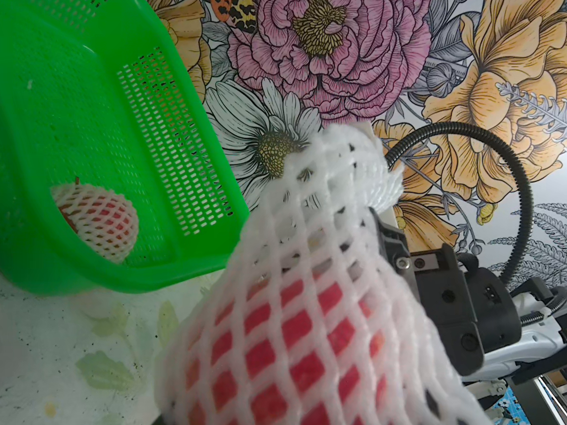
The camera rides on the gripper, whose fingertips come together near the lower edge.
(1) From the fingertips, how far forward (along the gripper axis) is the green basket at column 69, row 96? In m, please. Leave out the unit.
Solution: 0.318
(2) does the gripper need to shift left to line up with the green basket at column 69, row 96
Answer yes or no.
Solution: Yes
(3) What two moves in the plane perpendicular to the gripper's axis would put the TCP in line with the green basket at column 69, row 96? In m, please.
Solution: left 0.267 and up 0.044
